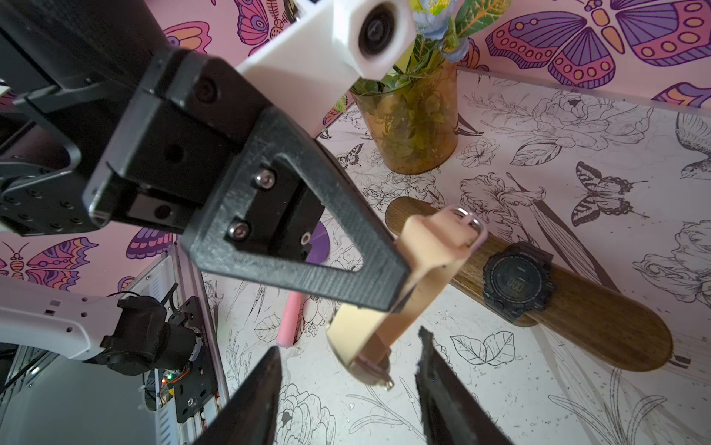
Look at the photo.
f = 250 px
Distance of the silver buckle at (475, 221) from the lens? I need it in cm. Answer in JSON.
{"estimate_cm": 9.5}
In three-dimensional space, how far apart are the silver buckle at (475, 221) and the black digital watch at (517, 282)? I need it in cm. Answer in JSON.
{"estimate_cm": 16.7}
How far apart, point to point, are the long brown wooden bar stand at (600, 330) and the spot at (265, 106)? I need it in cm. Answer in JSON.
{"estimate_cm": 27.4}
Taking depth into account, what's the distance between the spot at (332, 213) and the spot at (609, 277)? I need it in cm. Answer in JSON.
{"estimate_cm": 34.7}
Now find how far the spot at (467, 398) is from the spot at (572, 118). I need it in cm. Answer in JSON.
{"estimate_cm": 47.7}
